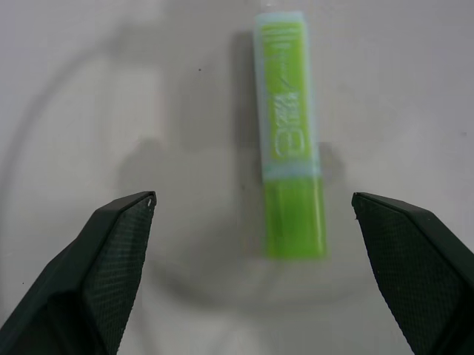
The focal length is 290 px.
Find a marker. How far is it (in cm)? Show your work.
Position in the image: (290, 177)
Edge pixels: (259, 137), (316, 134)
Size in pixels = √((316 − 259)² + (137 − 134)²) = 57 px
Actual size ≈ 2.2 cm
Depth = focal length × actual size ÷ size in pixels = 290 × 2.2 ÷ 57 = 11.2 cm
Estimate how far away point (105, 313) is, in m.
0.065
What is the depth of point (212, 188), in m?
0.125
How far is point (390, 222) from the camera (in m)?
0.080
